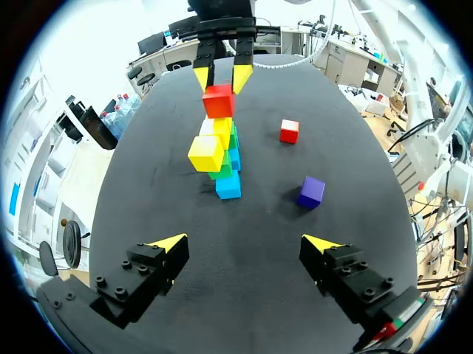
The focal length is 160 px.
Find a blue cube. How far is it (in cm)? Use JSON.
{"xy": [227, 187], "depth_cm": 20.3}
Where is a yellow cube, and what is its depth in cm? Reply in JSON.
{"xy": [205, 151], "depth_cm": 15.9}
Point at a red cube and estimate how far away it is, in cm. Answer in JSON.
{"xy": [219, 102], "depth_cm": 15.3}
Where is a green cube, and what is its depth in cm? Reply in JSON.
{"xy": [225, 172], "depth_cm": 19.9}
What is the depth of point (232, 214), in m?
0.21
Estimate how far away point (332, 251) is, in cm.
6.6
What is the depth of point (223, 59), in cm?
54.9
